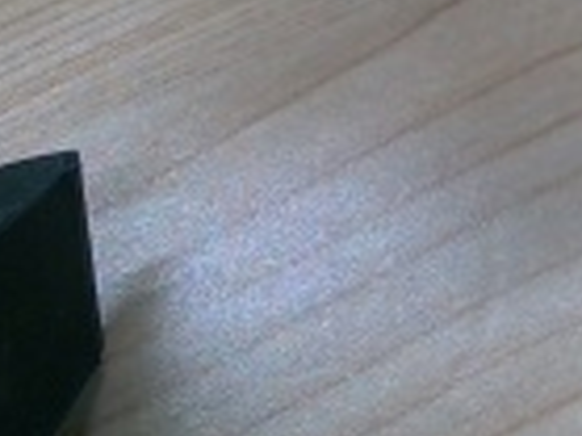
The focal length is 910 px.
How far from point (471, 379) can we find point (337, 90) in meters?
0.053

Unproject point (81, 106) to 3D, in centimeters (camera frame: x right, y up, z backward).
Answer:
(-3.5, 1.9, -15.8)

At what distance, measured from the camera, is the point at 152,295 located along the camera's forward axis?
0.419 ft

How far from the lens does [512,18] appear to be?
0.152 metres

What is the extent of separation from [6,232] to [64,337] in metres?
0.016

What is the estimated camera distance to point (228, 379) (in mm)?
129

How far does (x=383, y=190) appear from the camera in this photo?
141mm

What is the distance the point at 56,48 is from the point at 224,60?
1.21 inches

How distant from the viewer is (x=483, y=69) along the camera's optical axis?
5.85 inches

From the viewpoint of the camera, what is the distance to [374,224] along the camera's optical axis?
13.9 cm

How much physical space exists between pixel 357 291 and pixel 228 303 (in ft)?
0.061

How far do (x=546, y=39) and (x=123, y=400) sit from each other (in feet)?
0.291

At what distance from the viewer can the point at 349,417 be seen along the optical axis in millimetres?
126

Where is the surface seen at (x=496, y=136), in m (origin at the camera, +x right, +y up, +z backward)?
(0.033, 0.013, -0.142)

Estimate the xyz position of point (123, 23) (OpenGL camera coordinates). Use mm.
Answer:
(-29, 35, -165)

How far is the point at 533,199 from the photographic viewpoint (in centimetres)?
13.6

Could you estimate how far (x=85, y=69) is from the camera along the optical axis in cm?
16.2

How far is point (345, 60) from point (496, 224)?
39 mm
